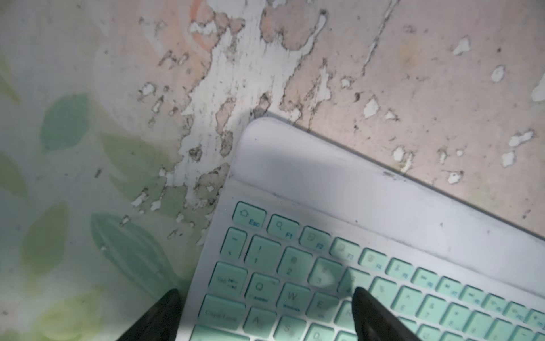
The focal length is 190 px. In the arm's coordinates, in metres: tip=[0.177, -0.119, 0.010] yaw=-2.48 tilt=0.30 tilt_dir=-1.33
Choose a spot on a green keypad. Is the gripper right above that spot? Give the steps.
Green keypad: at (248, 216)
Going straight down, the gripper lands at: (268, 285)
Error right in the picture ≈ -0.010 m
Error up in the picture ≈ 0.037 m
Picture right, in the arm's axes = (cos(yaw), sin(yaw)) = (cos(-2.48), sin(-2.48)) = (-0.789, -0.614)
Picture up, in the arm's axes = (-sin(yaw), cos(yaw)) = (0.614, -0.789)
Move = error right * picture right + error up * picture up = -0.010 * (-0.789, -0.614) + 0.037 * (0.614, -0.789) = (0.031, -0.023) m
Target = tip + move = (0.177, -0.119) + (0.031, -0.023) = (0.208, -0.142) m
Distance to move = sqrt(0.031^2 + (-0.023)^2) = 0.039 m
Lined up (within 0.02 m)? 0.039 >= 0.02, so no
